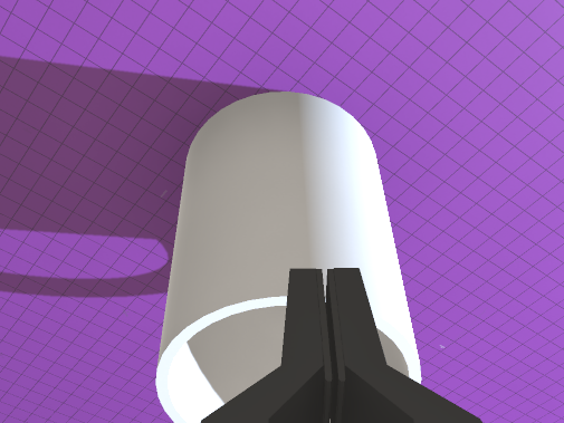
depth of the mug at (260, 224): 182 millimetres
the spot at (3, 210) / the mug at (260, 224) distance: 125 millimetres
nearer of the spot at (3, 210) and the spot at (356, 161): The spot at (356, 161)
relative depth the spot at (202, 164) wrt the spot at (168, 321): 39 millimetres
depth order the spot at (260, 9) vs the spot at (551, 199) - farther: The spot at (551, 199)
